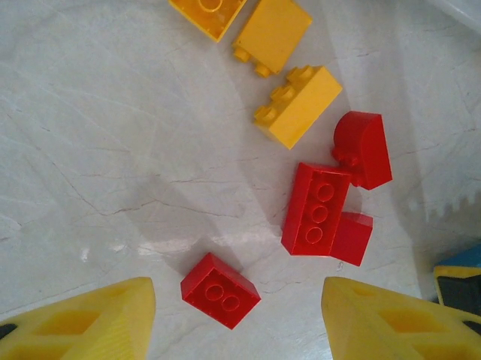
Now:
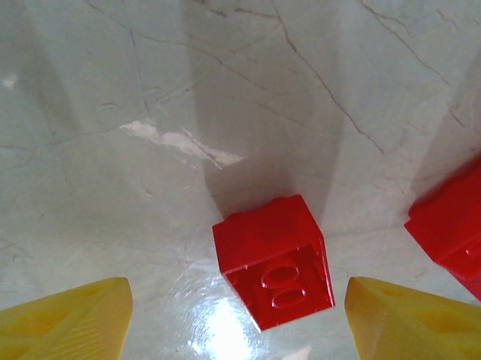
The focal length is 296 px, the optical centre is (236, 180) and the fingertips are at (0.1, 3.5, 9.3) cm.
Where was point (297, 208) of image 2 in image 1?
[208, 257]
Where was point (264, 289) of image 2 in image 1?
[212, 302]
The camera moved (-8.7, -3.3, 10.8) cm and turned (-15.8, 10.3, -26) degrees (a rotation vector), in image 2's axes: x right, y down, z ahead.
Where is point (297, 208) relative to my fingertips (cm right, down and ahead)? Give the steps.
Match in image 1: (208, 257)
Lens distortion: small
Corrected for the turn = (208, 257) rotated by (15.8, -10.3, 26) degrees = (142, 145)
Parallax in x = 142 - 297 = -155 px
Pixels from centre = 142 - 236 = -94 px
Depth = (focal length * move right - pixels from centre * move ahead) / parallax = (296 * (-8.7) - (-94) * 10.8) / (-155) = (-2575.2 - (-1015.2)) / (-155) = -1560 / (-155) = 10.1 cm
Right of the camera = (x - centre x) * depth / focal length = (297 - 236) * 10.1 / 296 = 2.1 cm
Down from the camera = (y - centre y) * depth / focal length = (208 - 180) * 10.1 / 296 = 1.0 cm
From the fingertips = (right, down, depth) - fingertips = (2.1, 1.0, 10.1) - (0.1, 3.5, 9.3) = (2.0, -2.5, 0.8) cm
Between the fingers? no
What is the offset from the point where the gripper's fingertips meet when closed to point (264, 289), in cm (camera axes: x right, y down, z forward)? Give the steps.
Match in image 1: (212, 302)
Lens distortion: small
Corrected for the turn = (212, 302) rotated by (15.8, -10.3, 26) degrees = (129, 186)
Parallax in x = 129 - 264 = -135 px
Pixels from centre = 129 - 236 = -107 px
Depth = (focal length * move right - pixels from centre * move ahead) / parallax = (296 * (-8.7) - (-107) * 10.8) / (-135) = (-2575.2 - (-1155.6)) / (-135) = -1419.6 / (-135) = 10.5 cm
Right of the camera = (x - centre x) * depth / focal length = (264 - 236) * 10.5 / 296 = 1.0 cm
Down from the camera = (y - centre y) * depth / focal length = (289 - 180) * 10.5 / 296 = 3.9 cm
From the fingertips = (right, down, depth) - fingertips = (1.0, 3.9, 10.5) - (0.1, 3.5, 9.3) = (0.9, 0.4, 1.2) cm
Between the fingers? maybe
